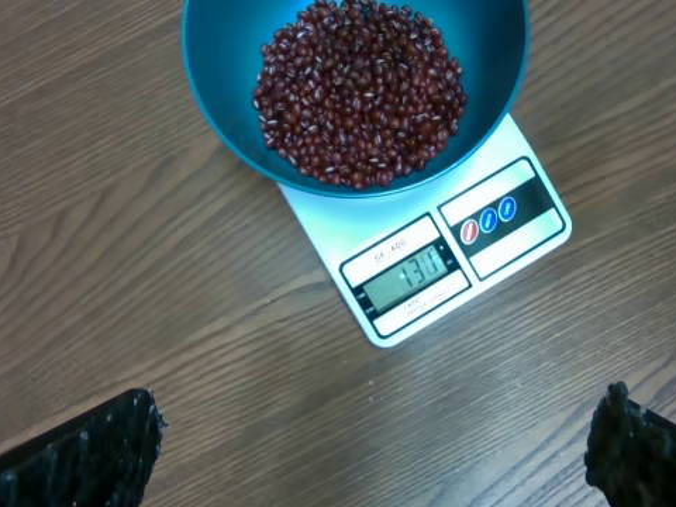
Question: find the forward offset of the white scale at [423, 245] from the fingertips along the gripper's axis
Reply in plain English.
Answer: The white scale at [423, 245] lies ahead of the gripper tips, along the gripper axis, by 19.4 cm.

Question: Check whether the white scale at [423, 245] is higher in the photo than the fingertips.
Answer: Yes.

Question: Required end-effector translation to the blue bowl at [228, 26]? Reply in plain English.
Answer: In the tool frame, the blue bowl at [228, 26] is offset from the fingertips by 8.3 cm to the left, 7.5 cm up and 20.5 cm forward.

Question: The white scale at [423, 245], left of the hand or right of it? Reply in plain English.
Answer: With respect to the fingers, the white scale at [423, 245] is located on the right.

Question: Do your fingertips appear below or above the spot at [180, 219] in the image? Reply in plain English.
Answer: In the image, the fingertips are below the spot at [180, 219].

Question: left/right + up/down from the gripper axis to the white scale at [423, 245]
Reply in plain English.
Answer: To line the gripper up with the white scale at [423, 245] in its own frame, it should move 2.6 cm to the right and 5.1 cm down.

